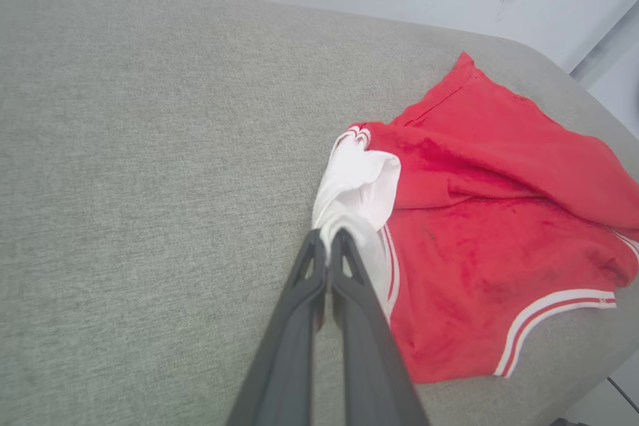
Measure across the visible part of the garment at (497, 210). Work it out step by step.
Real size ≈ 22.4 cm
Opposite edges: (423, 98), (563, 311)
Size in the image = √((563 − 423)² + (311 − 98)²) = 255 px
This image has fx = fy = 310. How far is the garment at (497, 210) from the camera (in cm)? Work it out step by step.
Distance = focal length × real size / size in the image = 310 × 22.4 / 255 = 27.2 cm
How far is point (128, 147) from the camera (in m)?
0.193
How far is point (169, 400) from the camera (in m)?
0.139
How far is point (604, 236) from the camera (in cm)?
27.7
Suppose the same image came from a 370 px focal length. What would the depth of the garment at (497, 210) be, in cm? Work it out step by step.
Distance = focal length × real size / size in the image = 370 × 22.4 / 255 = 32.5 cm
